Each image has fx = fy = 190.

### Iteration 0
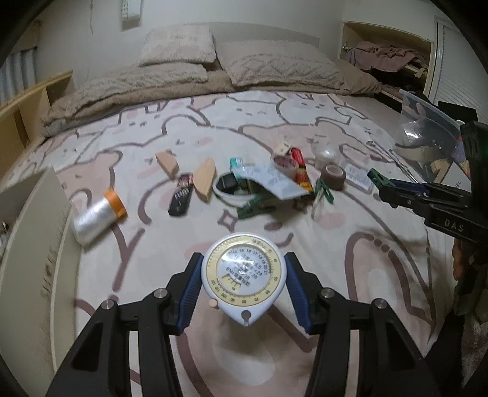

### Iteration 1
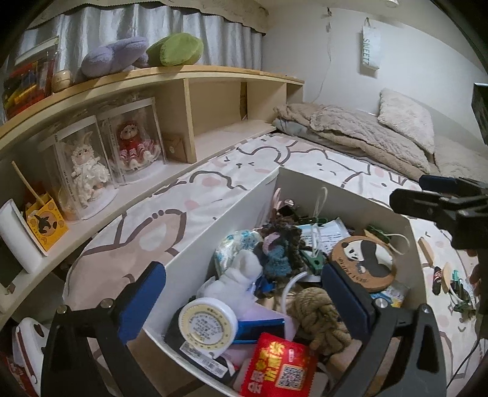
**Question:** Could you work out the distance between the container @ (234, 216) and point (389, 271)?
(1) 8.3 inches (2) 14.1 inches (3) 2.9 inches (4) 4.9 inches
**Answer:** 1

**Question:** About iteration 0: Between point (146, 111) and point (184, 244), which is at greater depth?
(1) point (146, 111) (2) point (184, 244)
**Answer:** 1

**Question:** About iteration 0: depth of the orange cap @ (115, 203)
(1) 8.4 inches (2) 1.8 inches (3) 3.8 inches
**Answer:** 1

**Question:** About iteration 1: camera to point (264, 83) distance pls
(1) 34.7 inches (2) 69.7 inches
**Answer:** 1

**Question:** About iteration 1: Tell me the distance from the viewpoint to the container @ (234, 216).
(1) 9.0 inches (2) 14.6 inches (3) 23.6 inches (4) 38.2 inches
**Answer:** 1

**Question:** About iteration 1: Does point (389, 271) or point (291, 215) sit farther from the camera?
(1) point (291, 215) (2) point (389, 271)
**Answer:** 1

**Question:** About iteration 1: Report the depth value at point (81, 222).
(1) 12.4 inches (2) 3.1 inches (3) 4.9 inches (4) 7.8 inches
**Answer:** 1

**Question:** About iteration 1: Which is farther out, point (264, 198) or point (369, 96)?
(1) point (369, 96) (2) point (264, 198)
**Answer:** 1

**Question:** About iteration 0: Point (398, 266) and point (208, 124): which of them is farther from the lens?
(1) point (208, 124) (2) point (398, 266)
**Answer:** 1

